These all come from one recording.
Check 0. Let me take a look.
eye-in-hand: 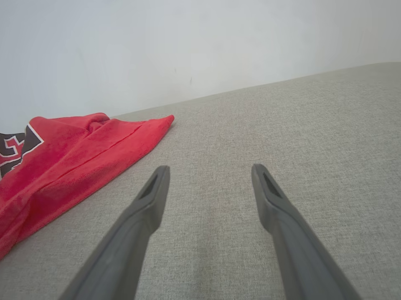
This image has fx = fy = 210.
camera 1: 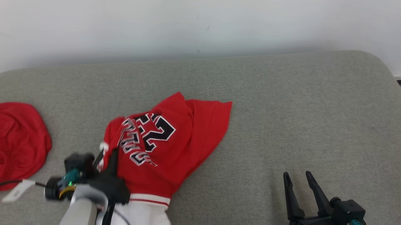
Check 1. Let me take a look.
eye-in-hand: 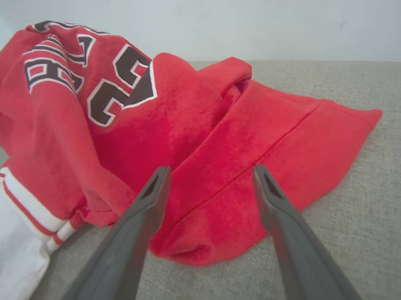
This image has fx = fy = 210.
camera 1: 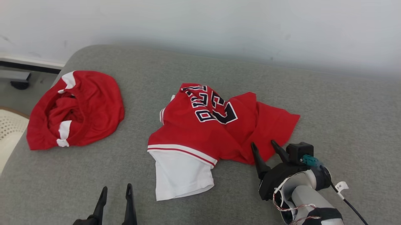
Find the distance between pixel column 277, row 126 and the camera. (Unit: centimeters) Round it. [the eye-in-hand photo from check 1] 14 centimetres
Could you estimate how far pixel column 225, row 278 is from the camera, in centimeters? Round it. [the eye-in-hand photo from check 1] 10 centimetres
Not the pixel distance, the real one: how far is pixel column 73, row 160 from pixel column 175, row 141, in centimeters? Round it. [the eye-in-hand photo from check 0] 12 centimetres
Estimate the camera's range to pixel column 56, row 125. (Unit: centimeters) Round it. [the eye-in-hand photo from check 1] 13 centimetres
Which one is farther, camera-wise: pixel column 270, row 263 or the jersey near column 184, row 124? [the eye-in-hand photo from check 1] the jersey near column 184, row 124
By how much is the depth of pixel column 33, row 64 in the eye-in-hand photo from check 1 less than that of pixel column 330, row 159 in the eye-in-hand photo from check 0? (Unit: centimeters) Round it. 3 centimetres
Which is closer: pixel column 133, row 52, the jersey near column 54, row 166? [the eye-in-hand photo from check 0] the jersey near column 54, row 166
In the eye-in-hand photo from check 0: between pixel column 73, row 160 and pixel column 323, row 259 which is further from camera pixel column 73, row 160
